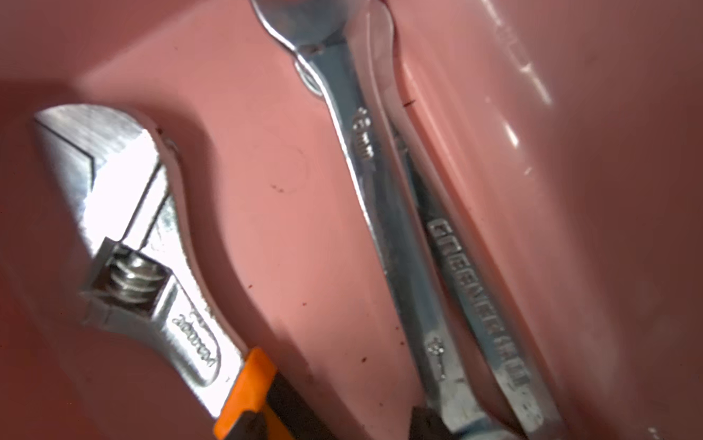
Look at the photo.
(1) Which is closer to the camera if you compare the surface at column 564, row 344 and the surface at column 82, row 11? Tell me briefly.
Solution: Closer: the surface at column 82, row 11
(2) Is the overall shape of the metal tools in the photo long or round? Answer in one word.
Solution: Long
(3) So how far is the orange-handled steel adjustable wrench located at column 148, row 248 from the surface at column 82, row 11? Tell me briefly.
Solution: Somewhere around 5.8 centimetres.
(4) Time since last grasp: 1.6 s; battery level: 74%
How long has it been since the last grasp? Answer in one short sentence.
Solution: It has been 1.6 s since the last grasp.
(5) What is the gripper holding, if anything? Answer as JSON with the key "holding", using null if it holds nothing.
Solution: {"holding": null}
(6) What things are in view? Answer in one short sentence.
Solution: There is an adjustable wrench with an orange and black handle and two other metal wrenches in a pink container.
